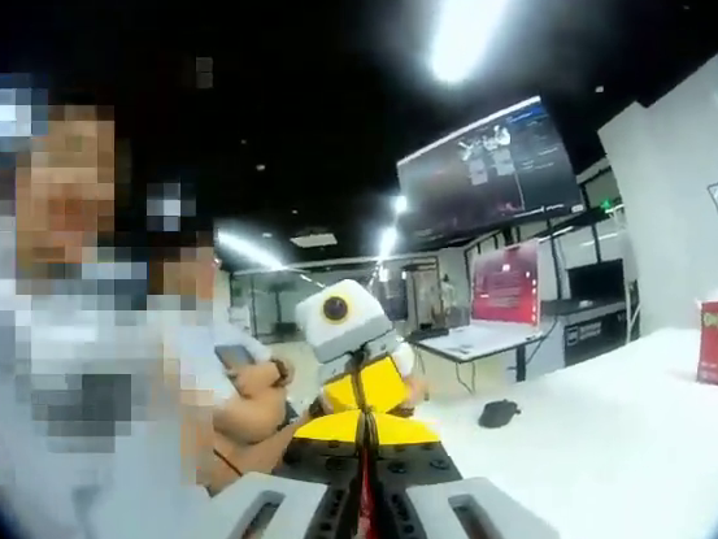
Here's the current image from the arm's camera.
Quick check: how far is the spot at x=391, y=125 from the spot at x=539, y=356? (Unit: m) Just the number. 2.47
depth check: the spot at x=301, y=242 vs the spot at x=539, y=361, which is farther spot at x=301, y=242
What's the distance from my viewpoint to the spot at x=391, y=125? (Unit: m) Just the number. 2.36
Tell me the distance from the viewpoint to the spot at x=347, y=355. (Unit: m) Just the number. 0.24
